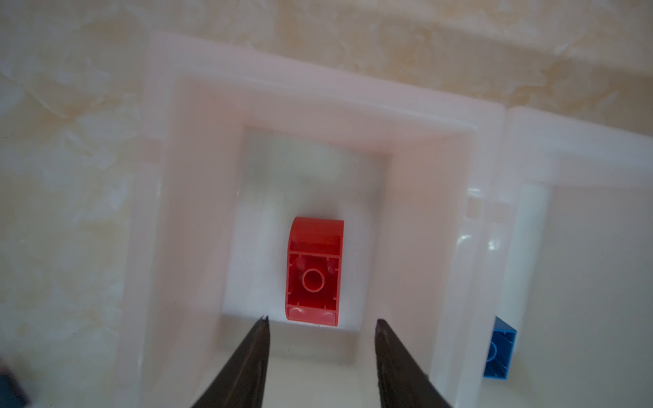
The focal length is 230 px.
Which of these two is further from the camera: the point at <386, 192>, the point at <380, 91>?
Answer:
the point at <386, 192>
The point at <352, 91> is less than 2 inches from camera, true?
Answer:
no
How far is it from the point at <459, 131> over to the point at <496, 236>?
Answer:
about 1.5 inches
